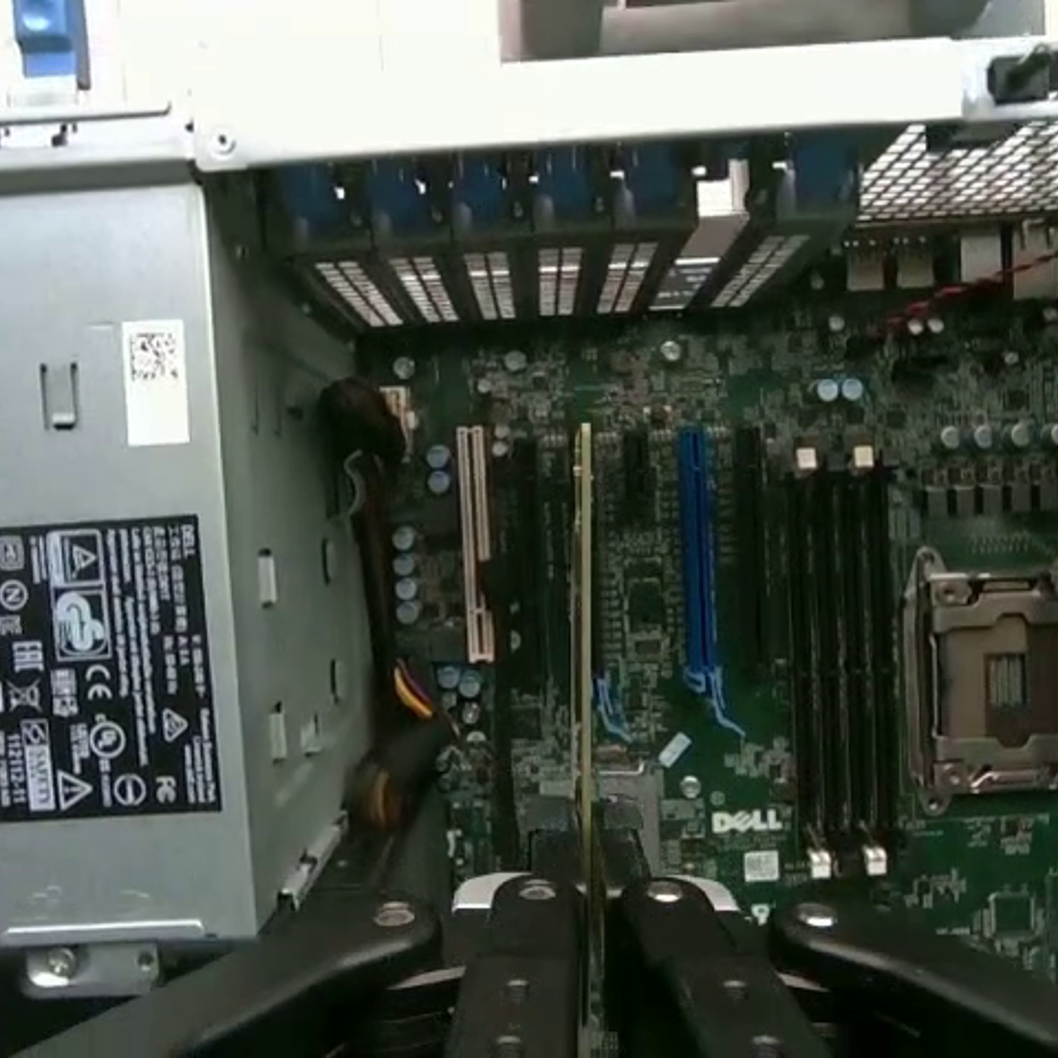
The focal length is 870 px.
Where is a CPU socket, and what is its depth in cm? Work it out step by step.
Pixel: (1006, 693)
Edge pixels: (999, 575), (1009, 793)
Apparent size = √((1009 - 999)² + (793 - 575)²) = 218 px
True size ≈ 8.3 cm
Distance from the camera = focal length × true size / apparent size = 870 × 8.3 / 218 = 33.1 cm
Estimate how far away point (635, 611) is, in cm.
33.0
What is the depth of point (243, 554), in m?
0.20
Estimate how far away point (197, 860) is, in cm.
18.8
